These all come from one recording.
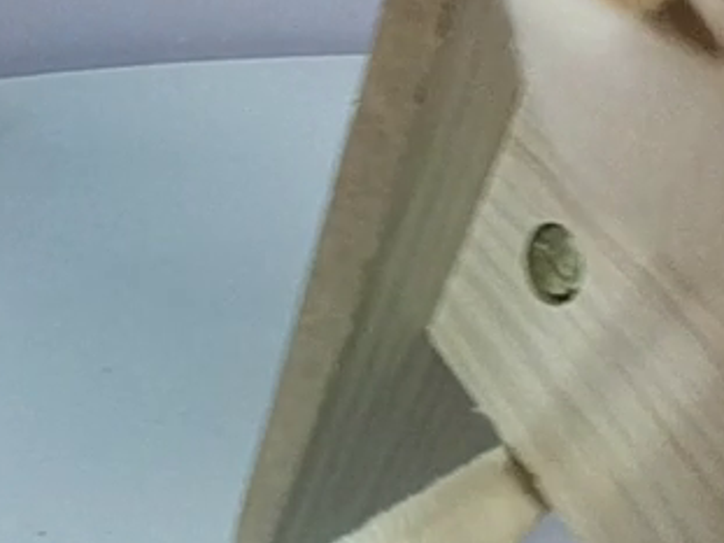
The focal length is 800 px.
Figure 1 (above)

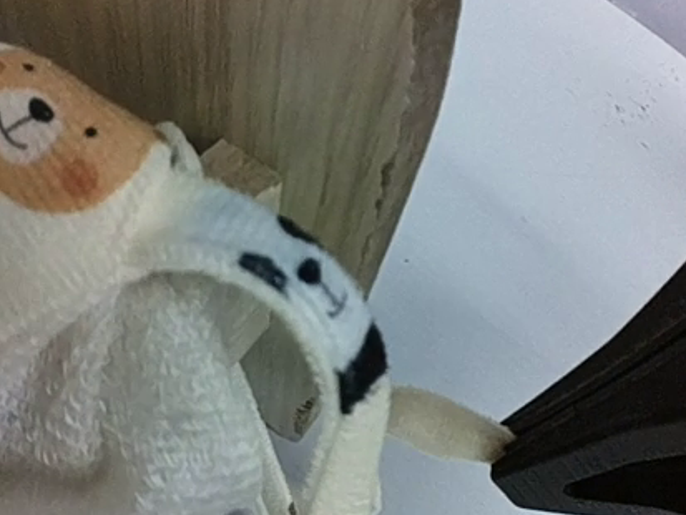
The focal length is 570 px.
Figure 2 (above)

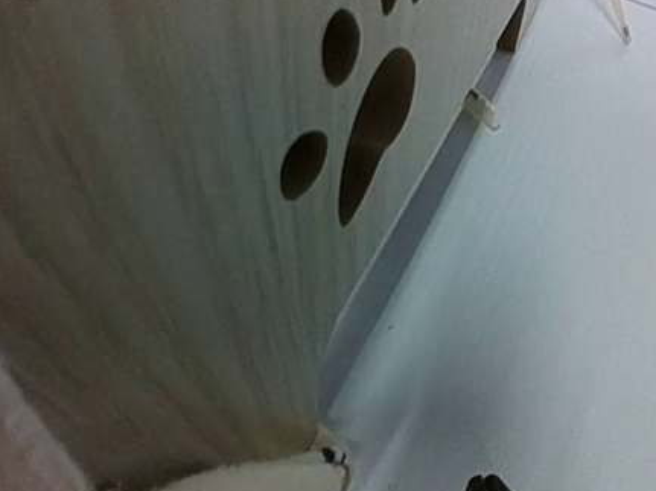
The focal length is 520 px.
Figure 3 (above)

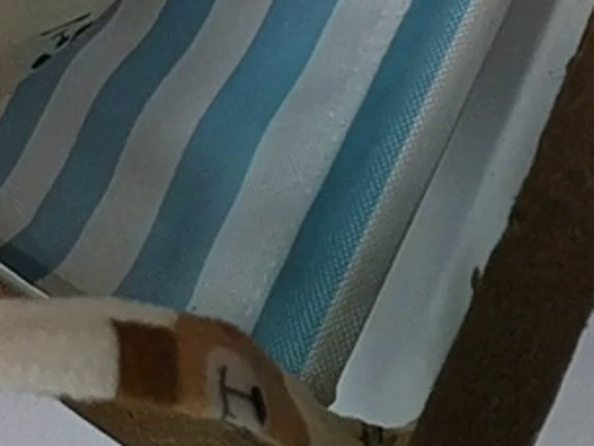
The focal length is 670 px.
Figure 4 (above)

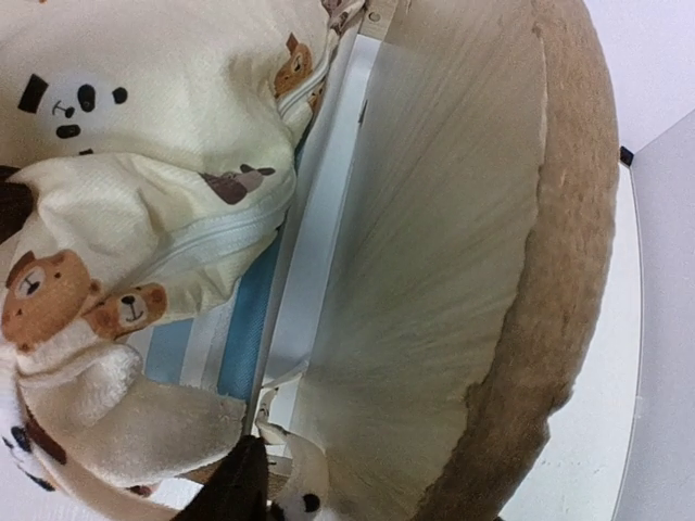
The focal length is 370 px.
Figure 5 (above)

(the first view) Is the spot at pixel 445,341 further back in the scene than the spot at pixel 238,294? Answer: no
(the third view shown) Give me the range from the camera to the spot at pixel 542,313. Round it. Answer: approximately 7 in
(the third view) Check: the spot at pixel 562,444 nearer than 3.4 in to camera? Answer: no
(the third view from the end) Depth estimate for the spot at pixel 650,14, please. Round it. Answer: approximately 13 in
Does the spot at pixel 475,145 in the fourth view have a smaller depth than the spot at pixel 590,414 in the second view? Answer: no
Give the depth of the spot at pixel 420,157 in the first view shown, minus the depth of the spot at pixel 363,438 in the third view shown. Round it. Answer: -2 in
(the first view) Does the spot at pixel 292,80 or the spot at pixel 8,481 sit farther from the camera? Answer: the spot at pixel 292,80
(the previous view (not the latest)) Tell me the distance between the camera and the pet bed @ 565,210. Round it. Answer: approximately 3 in
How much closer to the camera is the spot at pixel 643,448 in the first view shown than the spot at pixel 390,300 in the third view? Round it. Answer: 4 in
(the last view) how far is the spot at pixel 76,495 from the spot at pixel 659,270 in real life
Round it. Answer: approximately 23 in
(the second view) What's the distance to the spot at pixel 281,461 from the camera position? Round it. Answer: approximately 7 in
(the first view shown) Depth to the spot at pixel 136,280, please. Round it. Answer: approximately 12 in
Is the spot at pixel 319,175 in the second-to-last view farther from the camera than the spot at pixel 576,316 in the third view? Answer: no
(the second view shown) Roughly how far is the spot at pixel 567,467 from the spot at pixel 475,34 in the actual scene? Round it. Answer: approximately 13 in
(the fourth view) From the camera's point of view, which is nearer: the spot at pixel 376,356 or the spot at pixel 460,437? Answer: the spot at pixel 460,437
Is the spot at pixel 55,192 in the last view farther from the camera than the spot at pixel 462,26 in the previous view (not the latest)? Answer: no
